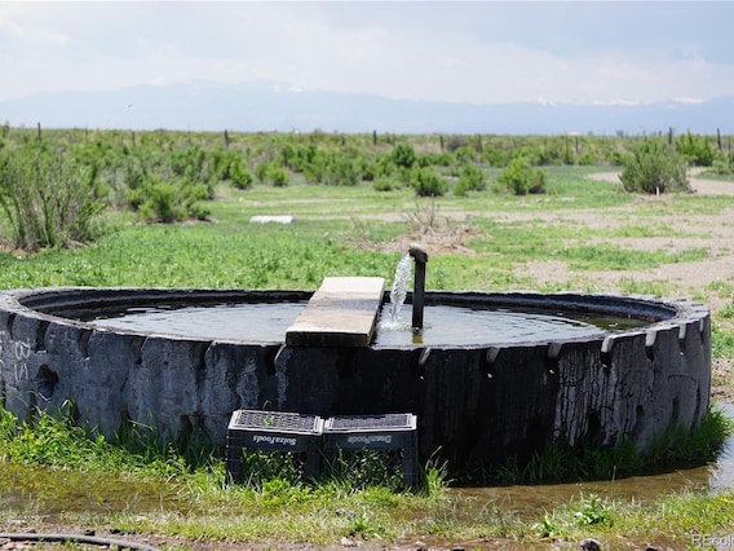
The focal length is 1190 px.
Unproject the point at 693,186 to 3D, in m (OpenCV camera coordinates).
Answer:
(10.61, -2.88, 38.83)

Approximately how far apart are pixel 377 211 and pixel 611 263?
12401mm

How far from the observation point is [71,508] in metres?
6.49

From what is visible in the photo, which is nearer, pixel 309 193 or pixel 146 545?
pixel 146 545

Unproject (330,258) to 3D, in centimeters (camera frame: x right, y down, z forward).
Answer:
(-58, -28, 1894)

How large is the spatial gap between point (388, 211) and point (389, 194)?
8031 mm

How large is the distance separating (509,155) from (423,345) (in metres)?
59.1

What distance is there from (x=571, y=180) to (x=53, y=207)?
27359 millimetres

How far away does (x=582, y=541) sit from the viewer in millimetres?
5594

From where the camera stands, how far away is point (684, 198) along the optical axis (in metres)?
32.9

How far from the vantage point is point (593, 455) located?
7.26 metres

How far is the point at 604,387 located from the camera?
286 inches

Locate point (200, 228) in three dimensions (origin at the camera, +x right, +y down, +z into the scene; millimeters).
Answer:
(-3614, -1027, 25938)

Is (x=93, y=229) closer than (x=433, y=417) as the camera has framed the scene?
No

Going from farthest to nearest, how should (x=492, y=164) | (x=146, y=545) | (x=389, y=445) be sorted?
(x=492, y=164) → (x=389, y=445) → (x=146, y=545)

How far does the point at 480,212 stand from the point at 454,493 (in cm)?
2347

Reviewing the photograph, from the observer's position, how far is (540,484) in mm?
7032

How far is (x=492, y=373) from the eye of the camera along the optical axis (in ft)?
23.0

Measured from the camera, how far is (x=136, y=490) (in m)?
6.83

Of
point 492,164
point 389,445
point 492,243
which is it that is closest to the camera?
point 389,445

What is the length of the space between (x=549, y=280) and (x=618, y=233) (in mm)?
7402

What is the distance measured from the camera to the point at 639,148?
123 feet
